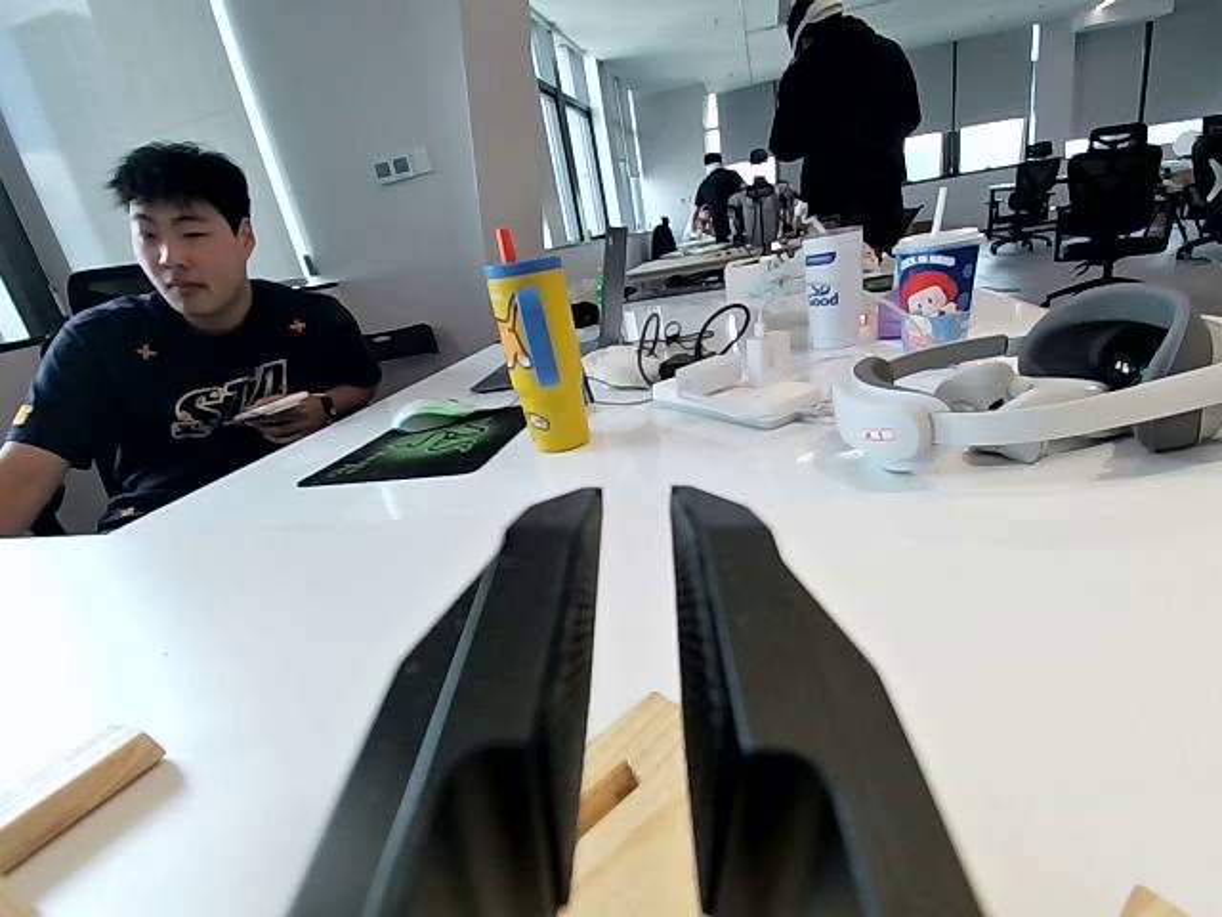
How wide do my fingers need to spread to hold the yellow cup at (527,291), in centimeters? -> 8 centimeters.
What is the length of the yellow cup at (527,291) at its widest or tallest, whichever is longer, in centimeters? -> 20 centimeters.
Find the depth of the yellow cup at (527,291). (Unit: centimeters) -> 59 centimeters.
